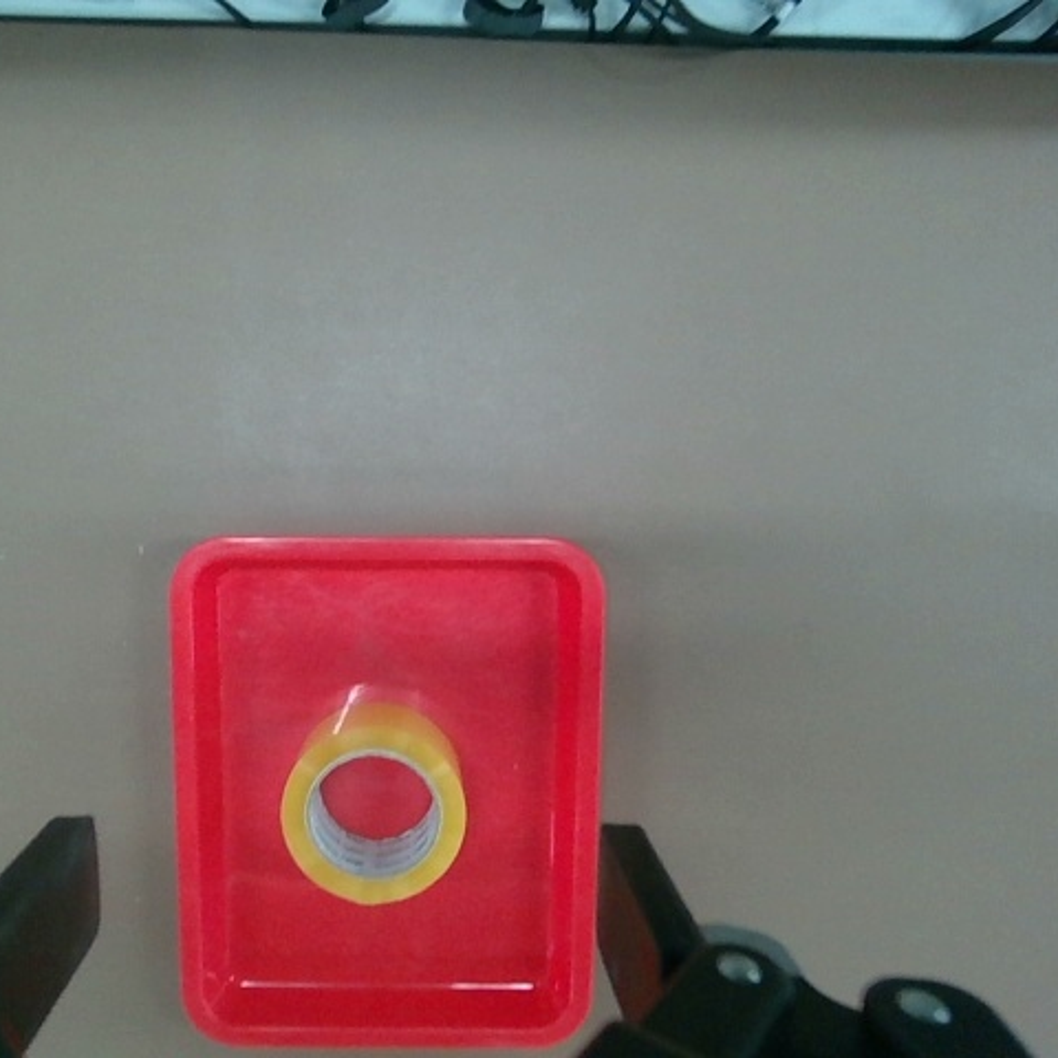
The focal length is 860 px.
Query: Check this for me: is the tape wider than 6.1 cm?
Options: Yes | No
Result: Yes
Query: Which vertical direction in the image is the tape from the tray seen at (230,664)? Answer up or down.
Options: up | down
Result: down
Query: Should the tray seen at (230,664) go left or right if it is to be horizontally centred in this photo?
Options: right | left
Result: right
